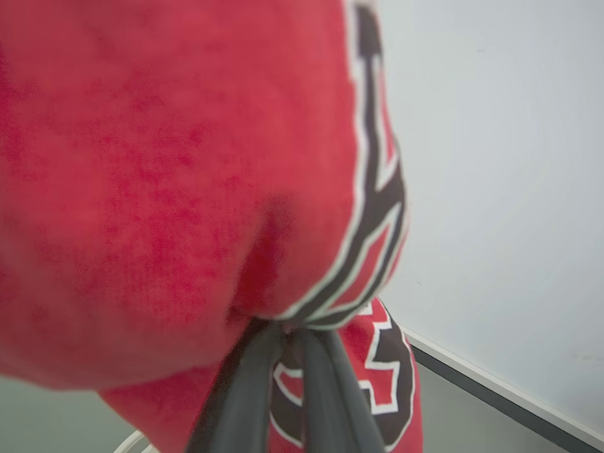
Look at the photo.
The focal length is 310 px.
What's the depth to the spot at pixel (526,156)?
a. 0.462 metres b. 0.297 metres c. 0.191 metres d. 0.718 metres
a.
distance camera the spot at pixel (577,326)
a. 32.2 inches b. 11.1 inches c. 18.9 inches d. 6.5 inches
c.
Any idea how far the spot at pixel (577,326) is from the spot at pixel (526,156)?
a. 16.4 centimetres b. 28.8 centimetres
b.
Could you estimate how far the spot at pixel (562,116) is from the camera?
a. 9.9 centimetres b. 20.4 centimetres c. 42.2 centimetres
c.
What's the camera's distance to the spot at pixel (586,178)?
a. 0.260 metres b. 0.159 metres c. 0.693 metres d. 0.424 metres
d.
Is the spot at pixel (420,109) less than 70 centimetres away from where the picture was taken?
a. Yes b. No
a.
